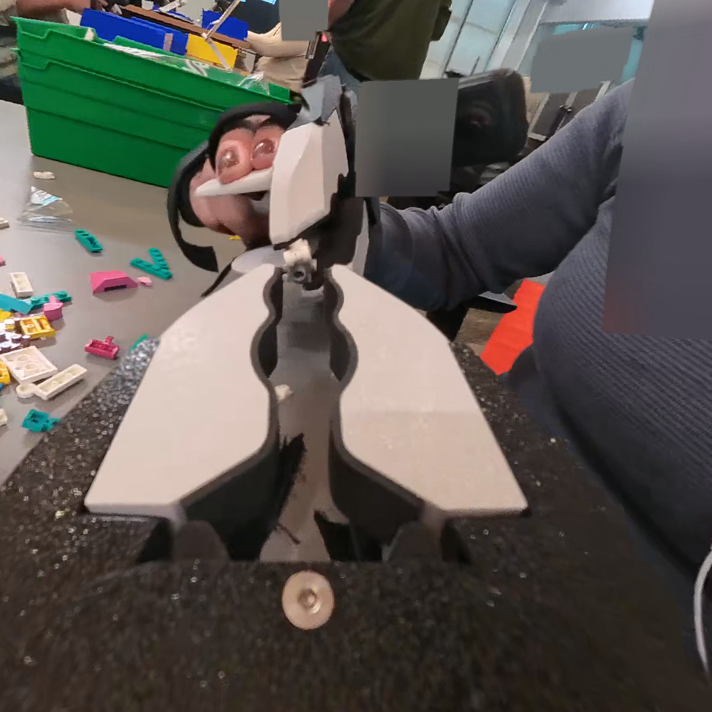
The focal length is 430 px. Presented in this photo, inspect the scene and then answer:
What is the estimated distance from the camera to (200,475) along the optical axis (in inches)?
2.67

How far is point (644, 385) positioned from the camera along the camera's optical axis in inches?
10.76

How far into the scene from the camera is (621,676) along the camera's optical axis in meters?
0.05

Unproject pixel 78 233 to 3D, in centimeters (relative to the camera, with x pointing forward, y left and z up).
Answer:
(30.8, 22.5, 10.0)

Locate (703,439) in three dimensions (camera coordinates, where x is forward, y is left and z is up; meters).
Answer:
(0.249, -0.170, -0.037)

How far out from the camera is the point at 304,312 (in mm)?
339

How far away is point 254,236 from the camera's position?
222 mm

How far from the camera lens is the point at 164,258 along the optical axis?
33.0cm

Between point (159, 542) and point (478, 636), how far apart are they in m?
0.04

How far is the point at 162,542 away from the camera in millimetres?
63

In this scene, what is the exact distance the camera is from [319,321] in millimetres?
338

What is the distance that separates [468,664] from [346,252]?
137mm

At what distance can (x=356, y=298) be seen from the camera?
4.30 inches

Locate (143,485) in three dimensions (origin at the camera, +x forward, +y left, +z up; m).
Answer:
(0.065, 0.033, -0.019)
